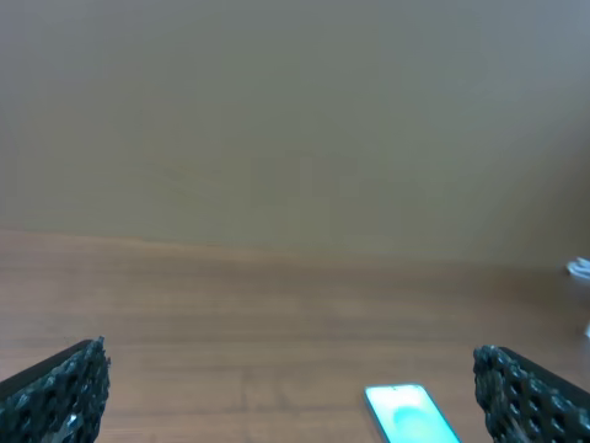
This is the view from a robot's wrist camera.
The horizontal offset in the image from the tool tip to the phone at [413, 423] is 10.5 cm right.
The depth of the phone at [413, 423] is 36.7 cm.
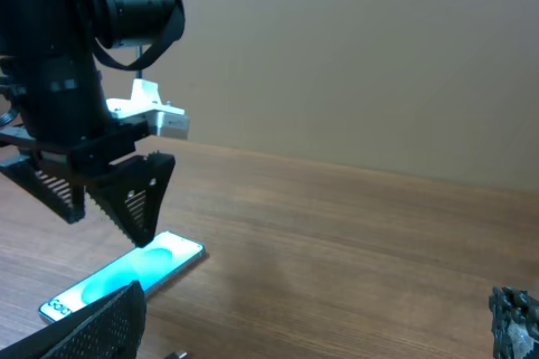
The horizontal offset in the image from the tool tip to the phone at [151, 263] is 18.1 cm left.
The depth of the phone at [151, 263] is 38.2 cm.
